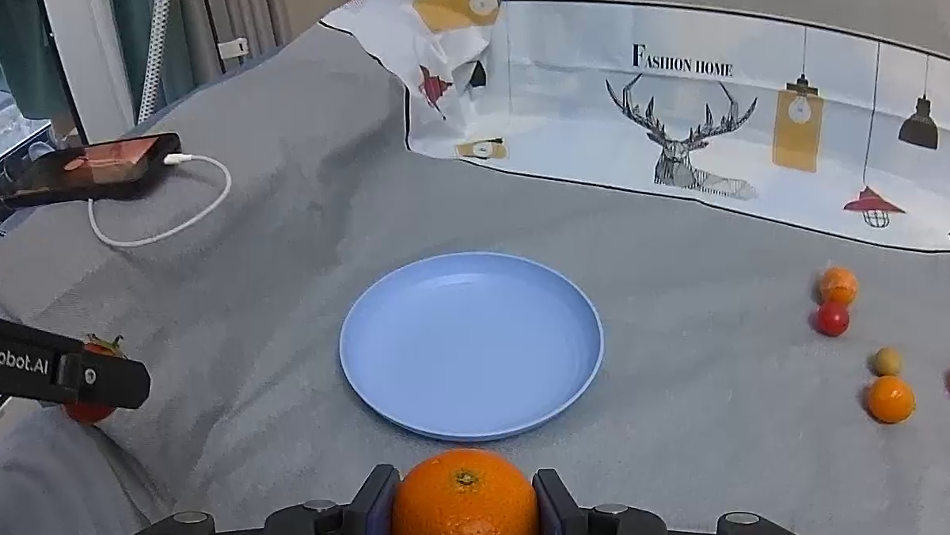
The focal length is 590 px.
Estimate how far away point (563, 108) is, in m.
0.731
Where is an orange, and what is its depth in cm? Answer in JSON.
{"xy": [465, 513], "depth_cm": 11.7}
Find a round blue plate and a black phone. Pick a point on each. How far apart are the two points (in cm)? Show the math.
Round blue plate: pixel (457, 345), depth ≈ 46.1 cm
Black phone: pixel (118, 170), depth ≈ 37.6 cm
Offset in the image plane ≈ 28.6 cm
Depth offset = 46.1 - 37.6 = 8.5 cm
Distance = √(offset in the image plane² + depth offset²) = √(28.6² + 8.5²) = 29.8 cm
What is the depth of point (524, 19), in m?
0.678
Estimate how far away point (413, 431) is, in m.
0.392
